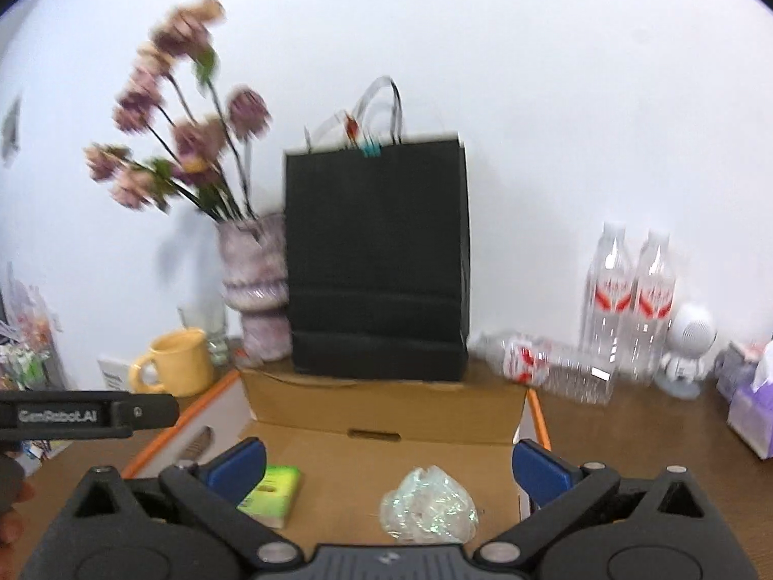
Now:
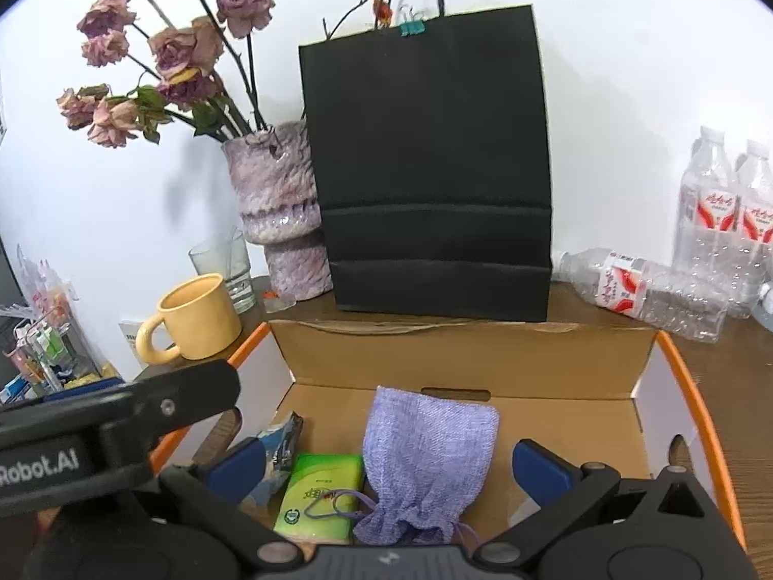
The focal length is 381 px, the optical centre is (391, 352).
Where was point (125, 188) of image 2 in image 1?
[124, 238]
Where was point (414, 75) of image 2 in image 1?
[367, 189]
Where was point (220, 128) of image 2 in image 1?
[216, 209]
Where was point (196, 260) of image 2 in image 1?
[183, 314]
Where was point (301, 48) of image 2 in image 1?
[287, 157]
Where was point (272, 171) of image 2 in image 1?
[254, 252]
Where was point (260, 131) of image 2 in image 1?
[249, 219]
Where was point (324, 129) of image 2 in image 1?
[297, 225]
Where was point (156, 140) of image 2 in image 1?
[165, 209]
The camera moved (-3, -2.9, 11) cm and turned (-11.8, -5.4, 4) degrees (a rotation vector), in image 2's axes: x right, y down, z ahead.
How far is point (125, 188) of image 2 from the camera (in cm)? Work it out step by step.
In image 1: (124, 238)
Lens distortion: too large to triangulate
Depth ≈ 67.3 cm
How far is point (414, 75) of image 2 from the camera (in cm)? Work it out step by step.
In image 1: (367, 189)
Lens distortion: too large to triangulate
Depth ≈ 29.4 cm
